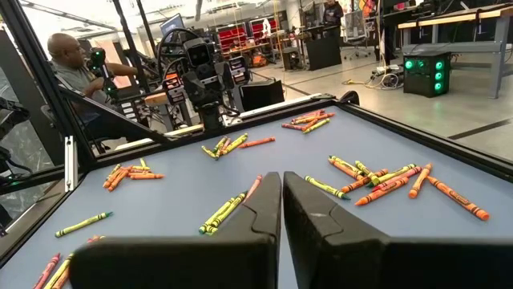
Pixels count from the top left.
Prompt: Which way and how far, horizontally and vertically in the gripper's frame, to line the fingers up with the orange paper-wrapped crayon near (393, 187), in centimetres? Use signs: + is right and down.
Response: 18.0, 12.9

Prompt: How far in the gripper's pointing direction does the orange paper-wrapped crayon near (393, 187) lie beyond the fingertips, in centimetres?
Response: 22.3

